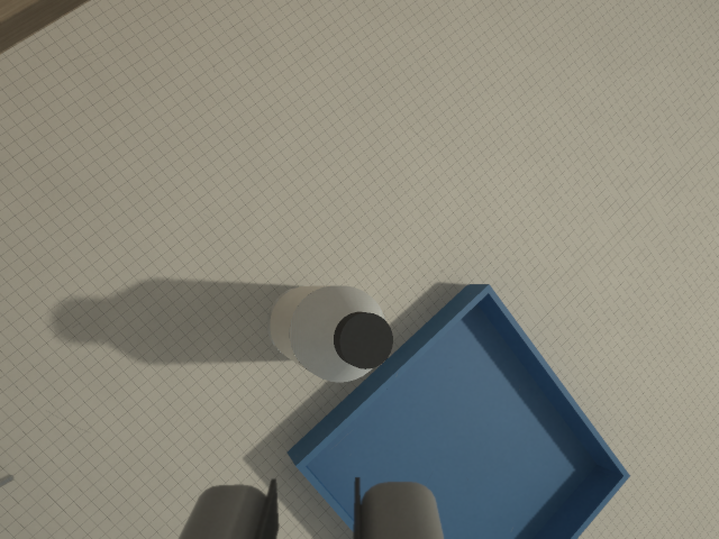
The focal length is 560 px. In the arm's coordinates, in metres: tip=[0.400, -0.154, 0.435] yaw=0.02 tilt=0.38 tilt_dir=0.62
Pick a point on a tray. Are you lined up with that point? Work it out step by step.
Tray: at (467, 431)
Spot straight below the gripper: (213, 339)
Error right in the image: about 0.214 m
Error up in the image: about -0.089 m
Image right, in the arm's axes = (cos(yaw), sin(yaw)) = (cos(0.02), sin(0.02)) = (1.000, 0.020)
Image up, in the arm's axes = (-sin(yaw), cos(yaw)) = (-0.020, 1.000)
Move = error right * image right + error up * image up = 0.214 * (1.000, 0.020) + (-0.089) * (-0.020, 1.000) = (0.216, -0.085) m
Target = tip + move = (0.400, -0.154) + (0.216, -0.085) = (0.616, -0.239) m
Length of the move = sqrt(0.216^2 + (-0.085)^2) = 0.232 m
Lined up (within 0.02 m)? 0.232 >= 0.02, so no
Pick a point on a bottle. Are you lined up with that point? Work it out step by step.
Bottle: at (330, 330)
Spot straight below the gripper: (213, 339)
Error right in the image: about 0.056 m
Error up in the image: about 0.015 m
Image right, in the arm's axes = (cos(yaw), sin(yaw)) = (cos(0.02), sin(0.02)) = (1.000, 0.020)
Image up, in the arm's axes = (-sin(yaw), cos(yaw)) = (-0.020, 1.000)
Move = error right * image right + error up * image up = 0.056 * (1.000, 0.020) + 0.015 * (-0.020, 1.000) = (0.056, 0.016) m
Target = tip + move = (0.400, -0.154) + (0.056, 0.016) = (0.456, -0.138) m
Length of the move = sqrt(0.056^2 + 0.016^2) = 0.058 m
Lined up (within 0.02 m)? 0.058 >= 0.02, so no
